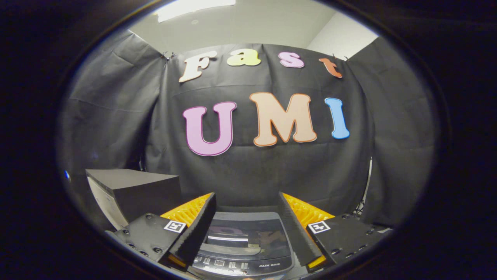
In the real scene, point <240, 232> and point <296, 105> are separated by 67.3 cm, point to point.
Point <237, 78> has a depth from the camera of 61.7 cm.
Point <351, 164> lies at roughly 57.6 cm from the camera.
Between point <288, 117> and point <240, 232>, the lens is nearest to point <240, 232>.
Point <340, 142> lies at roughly 58.6 cm from the camera.
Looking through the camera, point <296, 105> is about 58.0 cm away.
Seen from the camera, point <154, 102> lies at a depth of 61.1 cm.
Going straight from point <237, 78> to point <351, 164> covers 87.7 cm.
